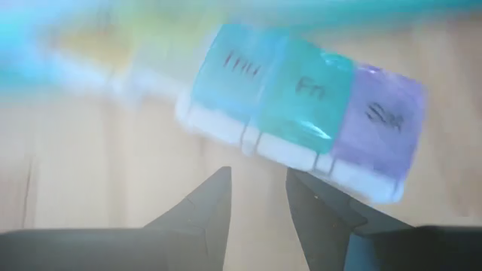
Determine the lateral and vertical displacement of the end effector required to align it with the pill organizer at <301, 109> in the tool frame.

0.6 inches to the right and 1.2 inches up

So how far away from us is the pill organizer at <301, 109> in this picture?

3.9 inches

